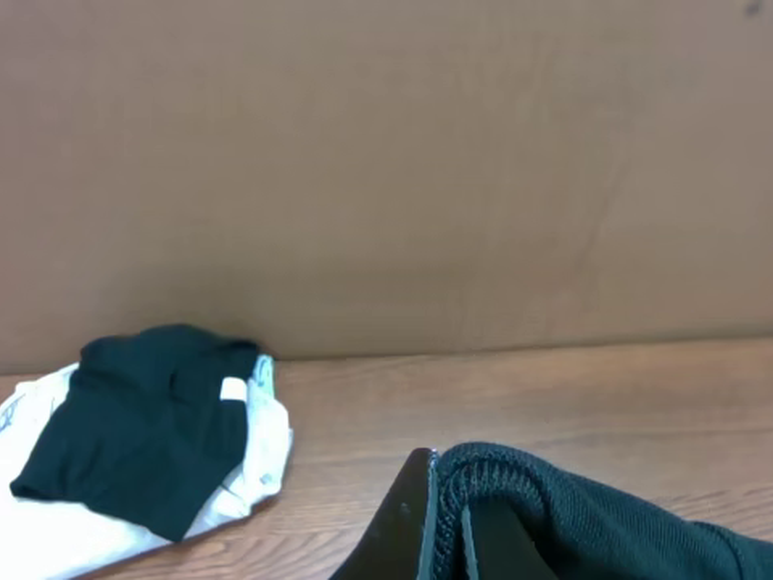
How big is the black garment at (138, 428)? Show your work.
Real span ≈ 22.4 cm
Endpoints: (114, 516), (168, 326)
Span in the image = √((168 - 114)² + (516 - 326)²) = 198 px
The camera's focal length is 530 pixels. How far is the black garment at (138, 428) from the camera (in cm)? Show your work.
Distance = focal length · real span / span in the image = 530 · 22.4 / 198 = 60.0 cm
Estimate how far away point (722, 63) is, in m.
0.489
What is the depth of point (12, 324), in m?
0.638
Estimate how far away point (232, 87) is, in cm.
44.2
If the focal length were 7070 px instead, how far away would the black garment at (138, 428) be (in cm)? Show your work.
Distance = focal length · real span / span in the image = 7070 · 22.4 / 198 = 799.8 cm
